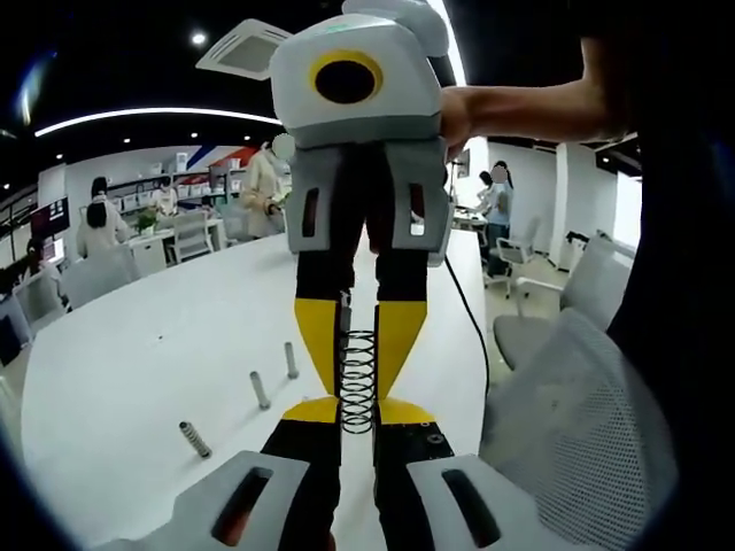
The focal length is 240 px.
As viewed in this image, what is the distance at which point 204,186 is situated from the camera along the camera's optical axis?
4226mm

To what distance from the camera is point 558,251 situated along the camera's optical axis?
343.2cm

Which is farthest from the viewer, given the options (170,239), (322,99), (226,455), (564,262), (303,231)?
(564,262)

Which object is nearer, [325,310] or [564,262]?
[325,310]

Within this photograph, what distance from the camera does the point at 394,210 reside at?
0.104 m

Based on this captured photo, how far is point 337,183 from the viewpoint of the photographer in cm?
11.0

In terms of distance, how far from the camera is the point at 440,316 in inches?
19.81

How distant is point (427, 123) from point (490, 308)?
259.5cm

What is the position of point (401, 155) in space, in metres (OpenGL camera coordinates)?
(0.019, 0.063, -0.104)

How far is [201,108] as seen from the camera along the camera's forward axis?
2.443 meters

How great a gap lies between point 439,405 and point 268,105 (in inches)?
206.86

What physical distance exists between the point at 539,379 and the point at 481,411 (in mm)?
89

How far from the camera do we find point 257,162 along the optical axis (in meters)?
1.369

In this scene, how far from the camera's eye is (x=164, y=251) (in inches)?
86.59

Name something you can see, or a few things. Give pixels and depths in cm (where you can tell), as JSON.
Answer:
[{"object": "spring", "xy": [360, 379]}, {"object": "bare pin", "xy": [261, 390], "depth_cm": 25.7}, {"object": "sprung pin", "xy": [193, 439], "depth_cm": 16.7}]

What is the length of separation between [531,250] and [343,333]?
2.898 meters

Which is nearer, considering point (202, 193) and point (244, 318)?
point (244, 318)

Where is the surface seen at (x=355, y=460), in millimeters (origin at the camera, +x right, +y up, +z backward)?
(-6, -184, -207)
